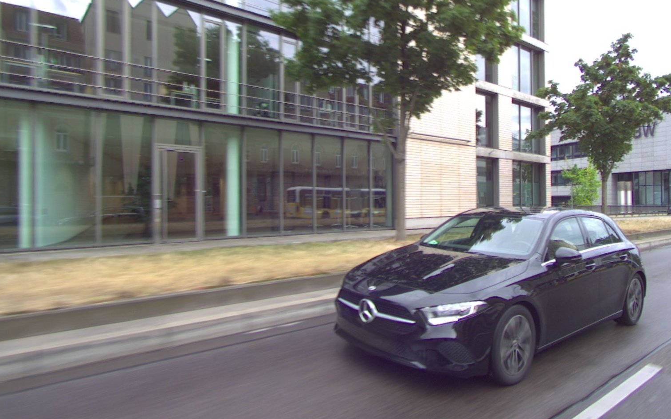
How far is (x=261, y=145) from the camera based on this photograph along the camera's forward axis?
17.7 metres

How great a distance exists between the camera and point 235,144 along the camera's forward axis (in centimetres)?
1617

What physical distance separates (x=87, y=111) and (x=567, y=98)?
21.6 metres

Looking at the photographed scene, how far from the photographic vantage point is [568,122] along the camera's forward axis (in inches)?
901

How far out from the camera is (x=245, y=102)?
15819 millimetres

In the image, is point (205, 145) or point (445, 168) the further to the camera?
point (445, 168)

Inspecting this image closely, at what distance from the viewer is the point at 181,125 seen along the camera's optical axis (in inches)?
585

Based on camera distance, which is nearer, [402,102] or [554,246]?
[554,246]

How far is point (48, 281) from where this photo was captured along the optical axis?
5.91 meters

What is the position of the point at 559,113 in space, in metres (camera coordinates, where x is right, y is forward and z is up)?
(12.09, 22.83, 4.99)

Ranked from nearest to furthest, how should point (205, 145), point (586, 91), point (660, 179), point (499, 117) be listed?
1. point (205, 145)
2. point (586, 91)
3. point (499, 117)
4. point (660, 179)

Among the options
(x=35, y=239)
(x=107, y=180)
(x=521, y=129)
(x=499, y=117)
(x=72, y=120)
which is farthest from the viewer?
(x=521, y=129)

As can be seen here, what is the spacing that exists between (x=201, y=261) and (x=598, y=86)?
22.5 metres

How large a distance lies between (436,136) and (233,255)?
15105 mm

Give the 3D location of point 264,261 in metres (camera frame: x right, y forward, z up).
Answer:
(-1.18, 7.52, -0.83)

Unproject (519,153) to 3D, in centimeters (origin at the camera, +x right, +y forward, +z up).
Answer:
(1116, 2598, 331)

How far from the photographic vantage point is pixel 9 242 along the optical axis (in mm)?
12049

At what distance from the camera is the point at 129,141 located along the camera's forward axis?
16.5 m

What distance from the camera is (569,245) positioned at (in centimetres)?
464

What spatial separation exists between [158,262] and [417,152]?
49.9 feet

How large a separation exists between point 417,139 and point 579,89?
7869 millimetres

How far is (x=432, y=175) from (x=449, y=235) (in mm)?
16411

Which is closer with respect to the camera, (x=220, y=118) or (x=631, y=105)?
(x=220, y=118)
